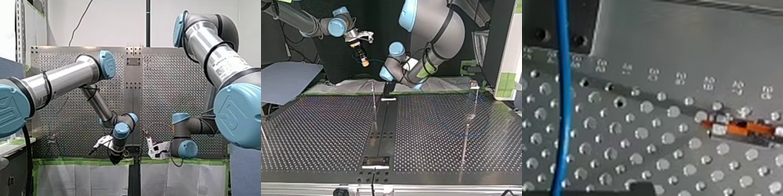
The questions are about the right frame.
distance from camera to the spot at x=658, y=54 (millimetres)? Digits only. 410
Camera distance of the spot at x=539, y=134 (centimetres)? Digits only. 42
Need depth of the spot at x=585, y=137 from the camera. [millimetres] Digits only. 413
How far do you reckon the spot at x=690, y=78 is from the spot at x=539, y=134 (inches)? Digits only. 5
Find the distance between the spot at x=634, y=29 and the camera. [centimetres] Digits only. 41
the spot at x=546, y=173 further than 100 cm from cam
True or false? false
